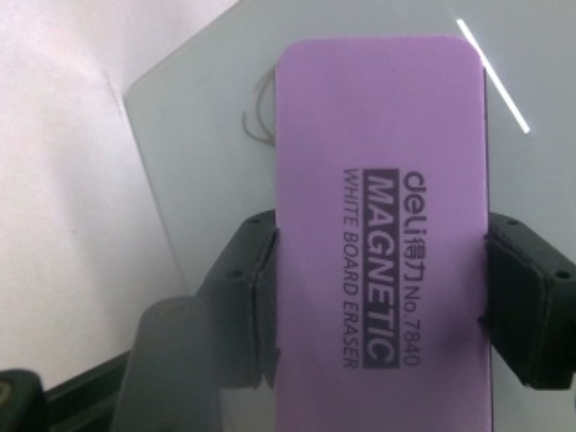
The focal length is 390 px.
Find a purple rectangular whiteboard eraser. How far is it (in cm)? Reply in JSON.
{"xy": [384, 344], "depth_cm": 7.7}
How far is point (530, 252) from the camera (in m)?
0.07
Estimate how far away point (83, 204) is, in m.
0.14
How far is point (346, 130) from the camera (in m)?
0.08
